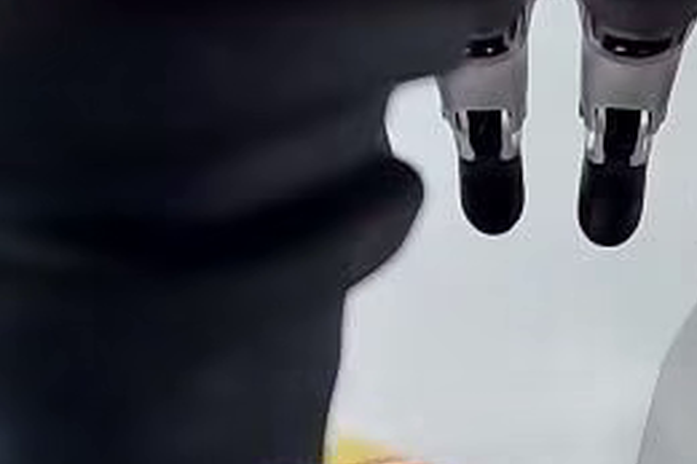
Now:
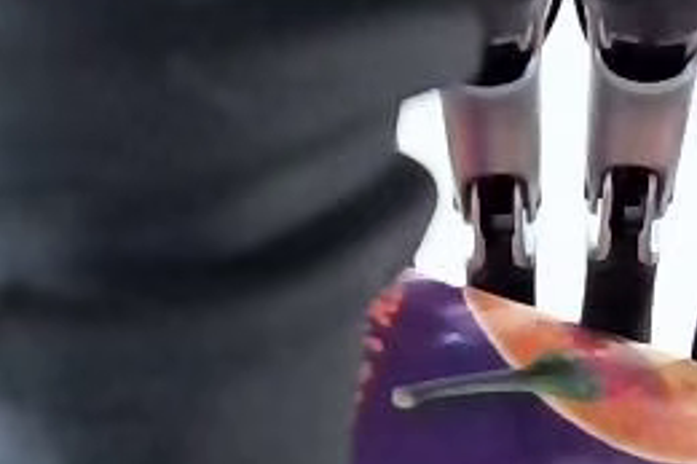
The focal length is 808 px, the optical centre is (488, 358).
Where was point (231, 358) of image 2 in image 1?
on the gripper
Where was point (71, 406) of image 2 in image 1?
on the gripper
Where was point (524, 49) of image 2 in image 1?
on the gripper
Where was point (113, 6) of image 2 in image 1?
on the gripper
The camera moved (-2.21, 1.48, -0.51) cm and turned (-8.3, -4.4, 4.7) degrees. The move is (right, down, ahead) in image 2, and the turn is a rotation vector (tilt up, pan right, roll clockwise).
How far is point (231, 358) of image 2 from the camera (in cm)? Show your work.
In image 1: it moves with the camera, so can't triangulate
Depth ≈ 5.1 cm
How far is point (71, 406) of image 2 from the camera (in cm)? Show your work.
In image 1: it moves with the camera, so can't triangulate
Depth ≈ 5.0 cm
